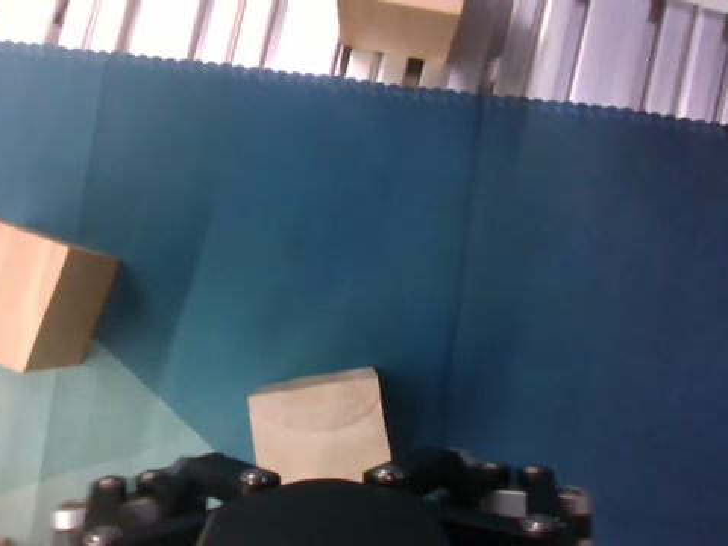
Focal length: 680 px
<question>What depth does the camera see the point at (718, 382) at?</question>
<answer>35.9 centimetres</answer>
<question>In this picture, how far from the camera is the point at (25, 255)?</question>
<answer>30.6 centimetres</answer>
<question>I need to know: is the point at (15, 346) nearer the camera than the point at (237, 82) is? Reply YES or NO.</question>
<answer>YES</answer>
<question>Can you tell how far the point at (715, 357) is from the camera?</question>
<answer>36.0 centimetres</answer>
